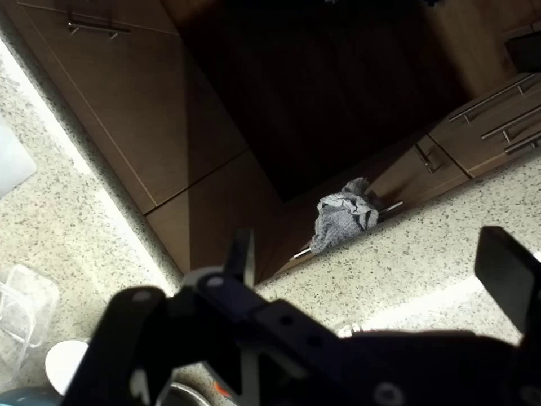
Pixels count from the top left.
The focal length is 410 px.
Question: Give the depth of point (382,292) relative to the camera. Reply in plain English.
Answer: 59.7 cm, roughly.

Question: What distance separates the grey towel located at (341,219) from point (382,292)? Reply in plain English.
Answer: Approximately 13.4 cm.

Question: Tell me how far into the scene the grey towel located at (341,219) sits, measured from the camera. Reply in plain English.
Answer: Its depth is about 66.8 cm.

Question: what's the real distance point (224,116) to point (493,239)
Reply in plain English.
Answer: Just about 122.3 cm.

